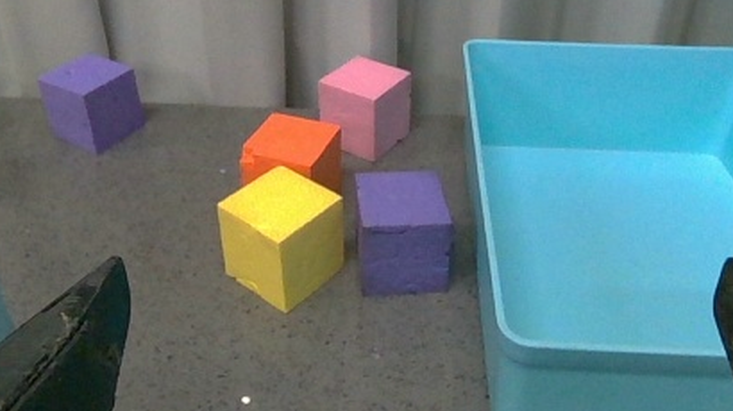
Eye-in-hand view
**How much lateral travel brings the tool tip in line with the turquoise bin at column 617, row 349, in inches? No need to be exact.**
right: 4 in

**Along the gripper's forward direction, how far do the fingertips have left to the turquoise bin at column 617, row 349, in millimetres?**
142 mm

